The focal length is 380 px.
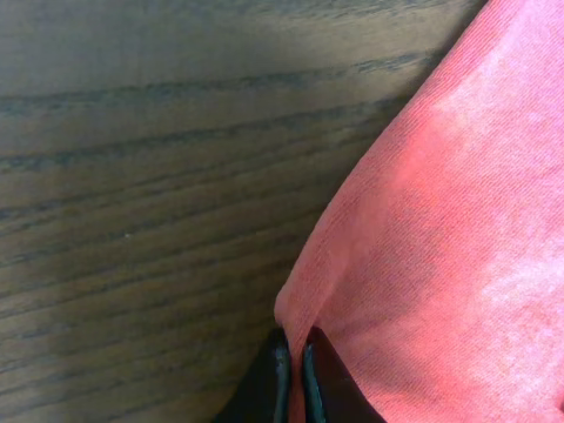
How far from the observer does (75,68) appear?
0.097 m

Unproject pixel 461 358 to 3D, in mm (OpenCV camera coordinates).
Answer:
(50, 41, 103)

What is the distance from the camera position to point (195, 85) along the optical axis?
99 mm

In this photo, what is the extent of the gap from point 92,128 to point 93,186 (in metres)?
0.014

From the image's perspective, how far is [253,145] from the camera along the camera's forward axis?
10.0 centimetres

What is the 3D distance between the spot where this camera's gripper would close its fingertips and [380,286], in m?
0.028

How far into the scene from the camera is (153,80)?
0.322 feet

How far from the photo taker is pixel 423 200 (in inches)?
4.00

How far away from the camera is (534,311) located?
106mm

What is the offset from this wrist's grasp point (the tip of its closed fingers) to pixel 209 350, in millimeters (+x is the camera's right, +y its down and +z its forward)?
(-21, 2, 3)

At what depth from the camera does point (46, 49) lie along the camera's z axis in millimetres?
96

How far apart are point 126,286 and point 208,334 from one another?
2.4cm

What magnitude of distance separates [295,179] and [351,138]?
0.062 ft

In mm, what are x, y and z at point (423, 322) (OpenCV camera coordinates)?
(38, 30, 101)

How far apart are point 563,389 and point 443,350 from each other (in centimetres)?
4.1

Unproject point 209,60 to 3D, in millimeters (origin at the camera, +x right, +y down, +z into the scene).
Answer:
(-19, -39, 99)

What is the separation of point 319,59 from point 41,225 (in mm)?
82

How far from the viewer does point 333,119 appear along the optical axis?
10.1cm

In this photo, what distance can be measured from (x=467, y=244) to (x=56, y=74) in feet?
0.379

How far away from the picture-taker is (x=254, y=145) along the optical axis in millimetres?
100

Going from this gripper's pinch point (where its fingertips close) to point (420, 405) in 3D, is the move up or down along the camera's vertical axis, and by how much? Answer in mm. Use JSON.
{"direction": "down", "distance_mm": 19}

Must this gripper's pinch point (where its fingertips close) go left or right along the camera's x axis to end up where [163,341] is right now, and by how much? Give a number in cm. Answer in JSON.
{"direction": "left", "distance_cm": 3.3}
